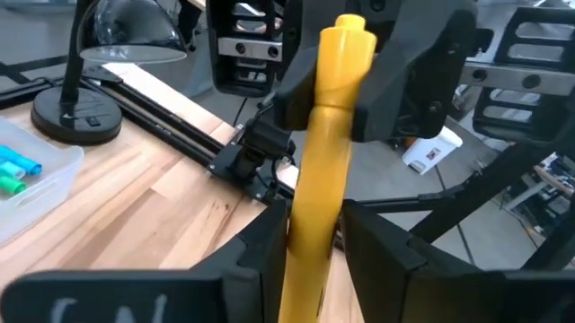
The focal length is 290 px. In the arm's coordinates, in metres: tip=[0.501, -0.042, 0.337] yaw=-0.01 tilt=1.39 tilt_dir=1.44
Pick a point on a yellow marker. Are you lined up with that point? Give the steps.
Yellow marker: at (346, 41)
Spot straight below the gripper: (316, 214)
Error right in the picture ~ -0.025 m, ignoring height (the point only appears right of the landing spot because of the viewpoint)
Error up in the picture ~ 0.009 m
Picture right, in the arm's axes = (cos(yaw), sin(yaw)) = (cos(-0.01), sin(-0.01)) = (1.000, -0.010)
Picture up, in the arm's axes = (-sin(yaw), cos(yaw)) = (0.010, 1.000)
Move = error right * picture right + error up * picture up = -0.025 * (1.000, -0.010) + 0.009 * (0.010, 1.000) = (-0.025, 0.009) m
Goal = tip + move = (0.501, -0.042) + (-0.025, 0.009) = (0.476, -0.033) m
Distance to move = sqrt((-0.025)**2 + 0.009**2) = 0.027 m
Lined up (within 0.02 m)? 0.027 >= 0.02, so no
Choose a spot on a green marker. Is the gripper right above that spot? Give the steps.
Green marker: at (11, 185)
Spot straight below the gripper: (316, 214)
Error right in the picture ~ -0.232 m
Error up in the picture ~ 0.208 m
Picture right, in the arm's axes = (cos(yaw), sin(yaw)) = (cos(-0.01), sin(-0.01)) = (1.000, -0.010)
Picture up, in the arm's axes = (-sin(yaw), cos(yaw)) = (0.010, 1.000)
Move = error right * picture right + error up * picture up = -0.232 * (1.000, -0.010) + 0.208 * (0.010, 1.000) = (-0.230, 0.210) m
Goal = tip + move = (0.501, -0.042) + (-0.230, 0.210) = (0.271, 0.168) m
Distance to move = sqrt((-0.230)**2 + 0.210**2) = 0.311 m
Lined up (within 0.02 m)? 0.311 >= 0.02, so no
